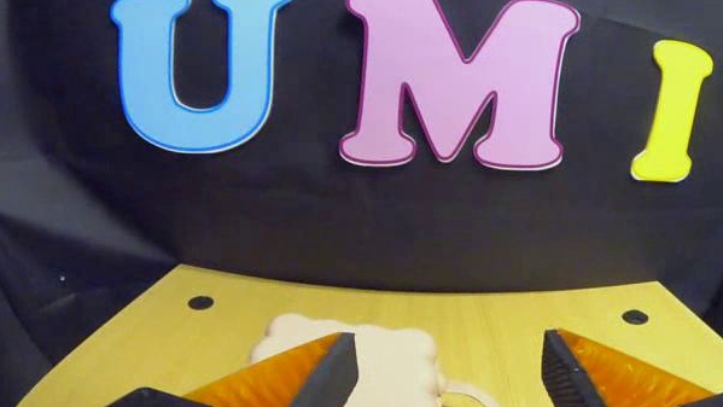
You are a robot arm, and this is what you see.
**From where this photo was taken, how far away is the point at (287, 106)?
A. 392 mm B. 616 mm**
B

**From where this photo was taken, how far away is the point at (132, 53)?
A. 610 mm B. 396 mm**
A

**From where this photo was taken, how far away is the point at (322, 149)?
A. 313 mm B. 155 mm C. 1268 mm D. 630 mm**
D

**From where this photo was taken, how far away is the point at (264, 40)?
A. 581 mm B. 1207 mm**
A

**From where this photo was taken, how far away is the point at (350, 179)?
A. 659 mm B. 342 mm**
A

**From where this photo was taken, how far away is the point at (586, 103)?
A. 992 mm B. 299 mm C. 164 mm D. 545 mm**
D

